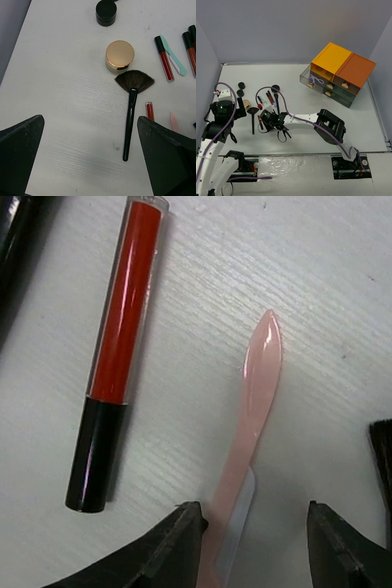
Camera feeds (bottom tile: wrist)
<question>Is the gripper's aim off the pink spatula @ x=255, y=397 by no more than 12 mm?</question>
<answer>No.</answer>
